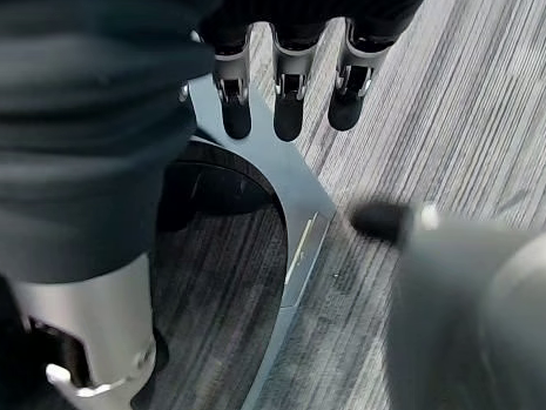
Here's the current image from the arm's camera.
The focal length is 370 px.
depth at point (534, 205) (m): 0.548
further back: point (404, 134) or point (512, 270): point (404, 134)
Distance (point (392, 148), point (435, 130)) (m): 0.066
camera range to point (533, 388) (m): 0.126
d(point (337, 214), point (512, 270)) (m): 0.433
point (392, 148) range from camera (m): 0.610
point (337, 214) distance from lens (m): 0.610
